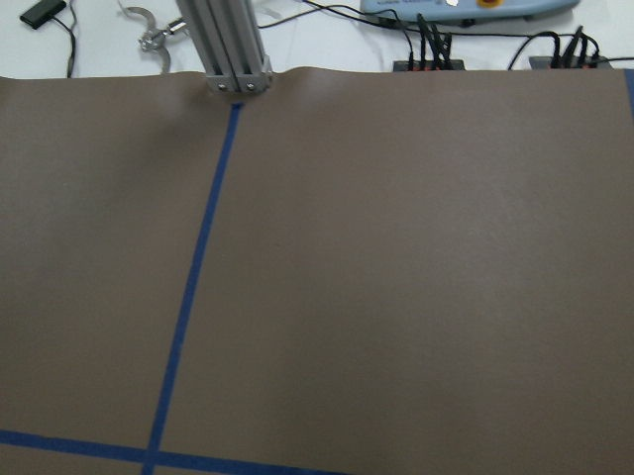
- Checking: how far is the point at (521, 446) from my camera right now? Answer in a sentence.
- From the viewpoint of this photo, the point at (521, 446) is 33.1 cm away.
- Need depth of the point at (276, 185) from the camera. Answer in a sentence.
- In this image, the depth of the point at (276, 185) is roughly 44.5 cm.
- Can you estimate how far the point at (73, 56) is from the point at (276, 185)? Answer in a sentence.
- Taking depth into account, the point at (276, 185) and the point at (73, 56) are 48.3 cm apart.
